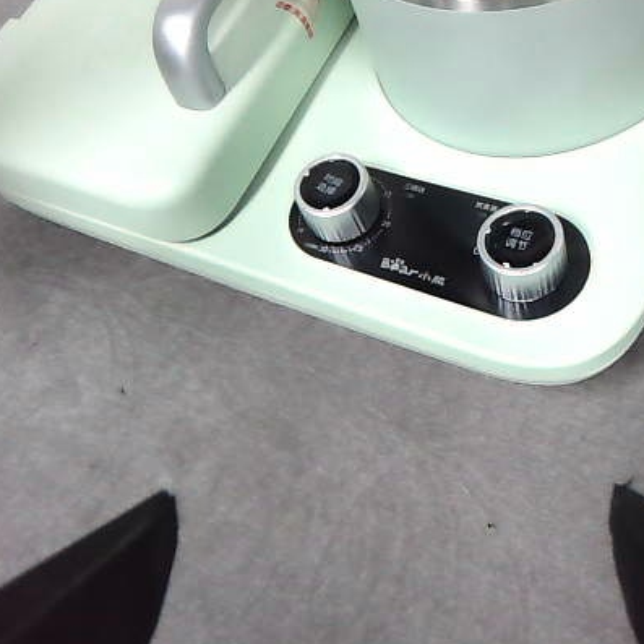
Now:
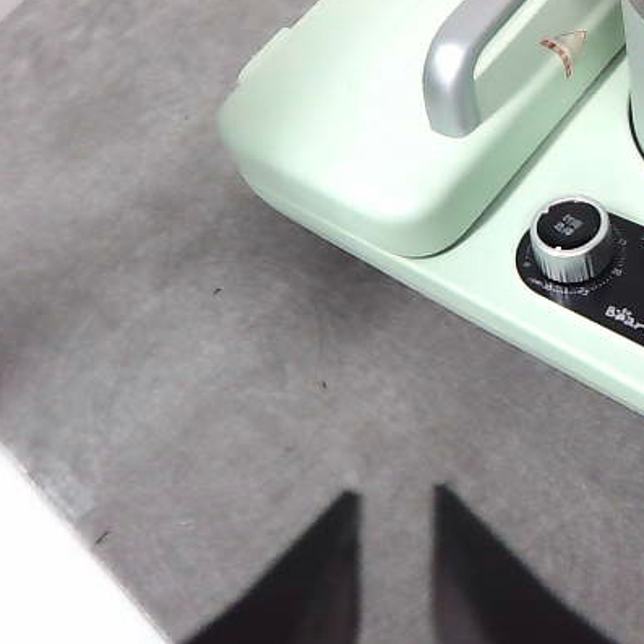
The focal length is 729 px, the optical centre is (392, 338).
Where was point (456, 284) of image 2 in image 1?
[235, 262]
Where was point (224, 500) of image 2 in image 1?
[31, 534]
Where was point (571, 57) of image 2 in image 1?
[309, 17]
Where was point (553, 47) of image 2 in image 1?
[289, 9]
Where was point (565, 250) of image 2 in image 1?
[331, 209]
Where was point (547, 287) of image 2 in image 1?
[323, 250]
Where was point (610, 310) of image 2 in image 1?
[385, 262]
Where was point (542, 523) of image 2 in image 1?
[361, 481]
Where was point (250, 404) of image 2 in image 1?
[45, 427]
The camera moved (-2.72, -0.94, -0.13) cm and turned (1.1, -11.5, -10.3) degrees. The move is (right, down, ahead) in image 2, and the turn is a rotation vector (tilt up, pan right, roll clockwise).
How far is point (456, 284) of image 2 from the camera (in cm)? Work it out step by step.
Match in image 1: (235, 262)
Lens distortion: small
With the camera's turn undone = (235, 262) rotated by (-1.1, 11.5, 10.3) degrees = (397, 264)
Shift in x = 397 − 456 = -59 px
Pixels from centre = 397 − 392 = 5 px
Depth = (focal length × move right − pixels from centre × move ahead) / shift = (729 × (-2.72) − 5 × (-0.13)) / (-59) = (-1982.88 − (-0.65)) / (-59) = -1982.23 / (-59) = 33.6 cm
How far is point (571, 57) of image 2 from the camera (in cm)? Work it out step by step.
Match in image 1: (309, 17)
Lens distortion: small
With the camera's turn undone = (309, 17) rotated by (-1.1, 11.5, 10.3) degrees = (513, 35)
Shift in x = 513 − 571 = -58 px
Pixels from centre = 513 − 392 = 121 px
Depth = (focal length × move right − pixels from centre × move ahead) / shift = (729 × (-2.72) − 121 × (-0.13)) / (-58) = (-1982.88 − (-15.73)) / (-58) = -1967.15 / (-58) = 33.9 cm
